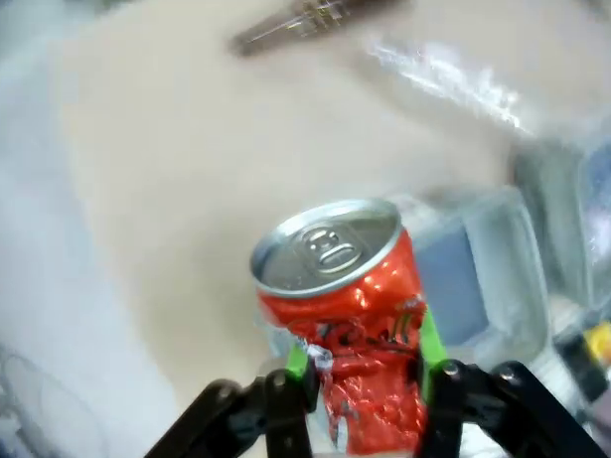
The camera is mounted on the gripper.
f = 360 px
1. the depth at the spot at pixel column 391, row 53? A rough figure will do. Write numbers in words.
fourteen inches
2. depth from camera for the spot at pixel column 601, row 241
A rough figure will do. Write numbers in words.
fifteen inches
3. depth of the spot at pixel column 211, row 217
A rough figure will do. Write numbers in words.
fourteen inches
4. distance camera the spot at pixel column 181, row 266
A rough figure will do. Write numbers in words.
fourteen inches
